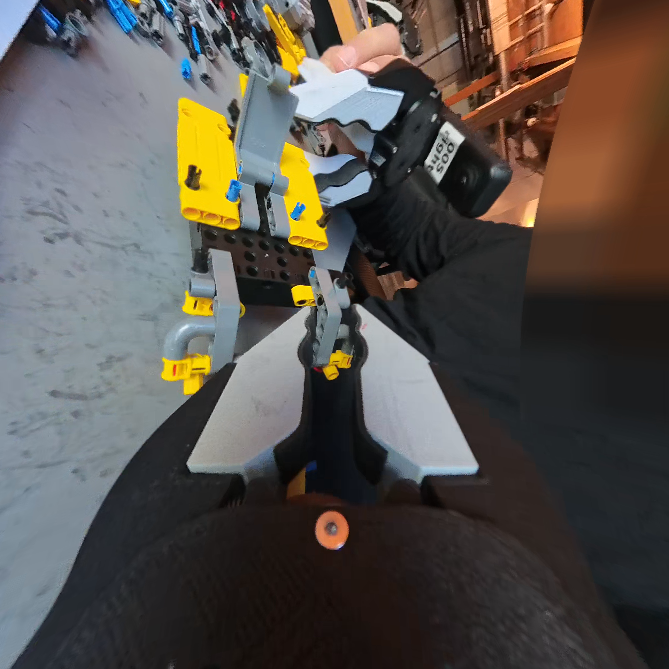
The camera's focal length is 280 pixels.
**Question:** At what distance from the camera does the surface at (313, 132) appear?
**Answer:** ~14.8 in

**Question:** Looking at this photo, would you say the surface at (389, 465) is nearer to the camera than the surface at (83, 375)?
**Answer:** yes

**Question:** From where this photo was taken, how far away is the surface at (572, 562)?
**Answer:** ~1.9 in

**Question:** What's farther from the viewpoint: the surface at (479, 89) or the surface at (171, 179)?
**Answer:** the surface at (479, 89)

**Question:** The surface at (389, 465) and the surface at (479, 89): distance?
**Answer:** ~268.3 in

